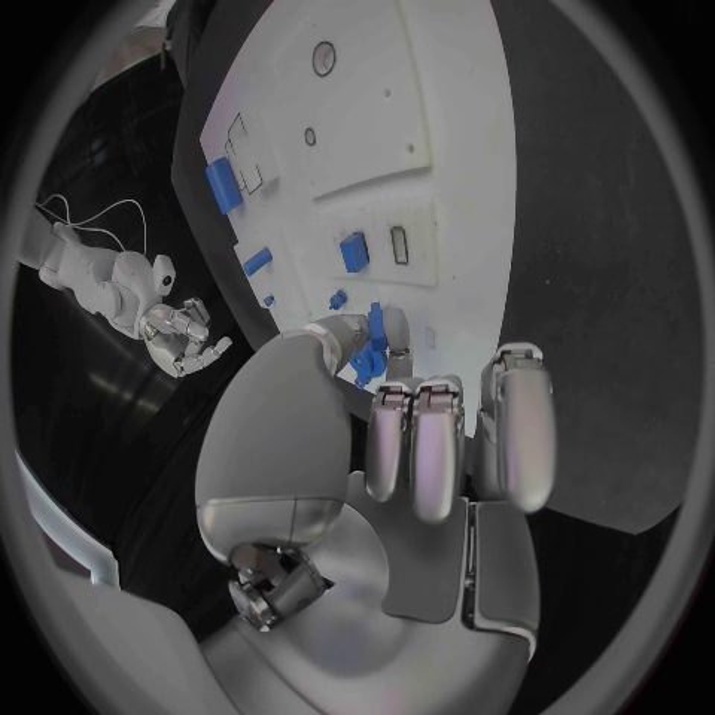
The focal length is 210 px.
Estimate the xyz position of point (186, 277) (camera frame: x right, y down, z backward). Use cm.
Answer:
(-94.9, -35.3, -82.5)

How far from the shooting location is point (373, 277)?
17.1cm

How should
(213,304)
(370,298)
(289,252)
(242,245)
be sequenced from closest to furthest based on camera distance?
(370,298) < (289,252) < (242,245) < (213,304)

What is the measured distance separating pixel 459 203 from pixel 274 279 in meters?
0.245

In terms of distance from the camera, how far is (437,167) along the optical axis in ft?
0.317

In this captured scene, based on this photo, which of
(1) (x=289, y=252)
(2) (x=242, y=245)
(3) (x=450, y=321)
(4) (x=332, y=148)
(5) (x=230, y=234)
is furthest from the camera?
(5) (x=230, y=234)

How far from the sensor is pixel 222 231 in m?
0.323

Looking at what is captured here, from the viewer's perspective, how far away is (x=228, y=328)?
1.167 meters

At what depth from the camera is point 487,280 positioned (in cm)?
11.8

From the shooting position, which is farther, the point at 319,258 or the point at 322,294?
the point at 322,294

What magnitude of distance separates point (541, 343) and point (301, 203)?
9.21 inches

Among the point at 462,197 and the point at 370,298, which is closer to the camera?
the point at 462,197

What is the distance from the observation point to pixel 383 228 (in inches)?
5.36

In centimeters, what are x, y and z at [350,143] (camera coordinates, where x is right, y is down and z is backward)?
(-0.7, -11.8, -10.8)

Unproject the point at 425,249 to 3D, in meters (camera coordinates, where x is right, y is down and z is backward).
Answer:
(0.045, -0.060, -0.127)

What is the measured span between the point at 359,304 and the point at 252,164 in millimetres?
167

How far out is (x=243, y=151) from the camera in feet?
0.485

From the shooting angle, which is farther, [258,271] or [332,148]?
[258,271]

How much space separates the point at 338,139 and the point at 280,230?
131mm

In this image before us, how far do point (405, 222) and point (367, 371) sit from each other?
0.148m

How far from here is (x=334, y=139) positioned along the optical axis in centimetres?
11.1

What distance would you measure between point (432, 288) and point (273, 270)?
21.1cm

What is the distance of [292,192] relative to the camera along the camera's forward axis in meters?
0.172
